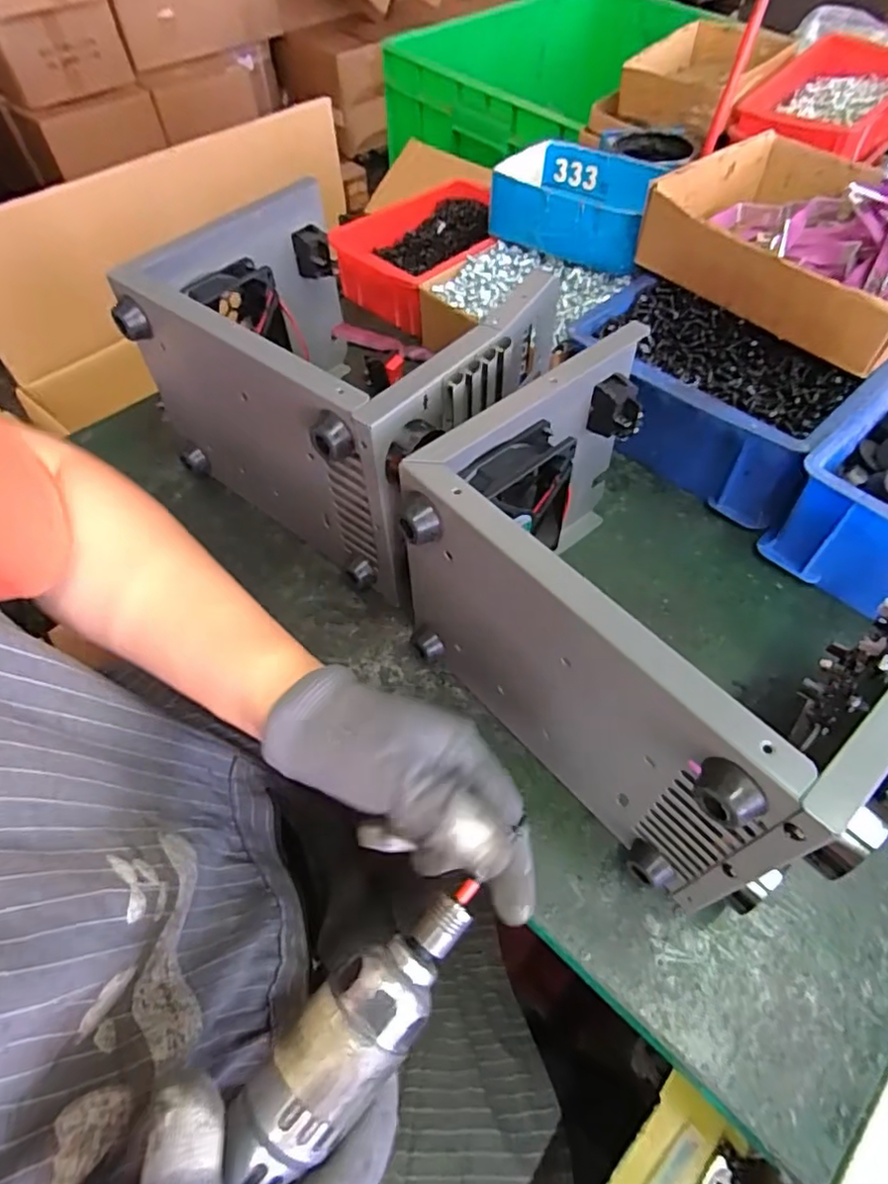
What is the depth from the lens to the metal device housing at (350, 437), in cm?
44.0
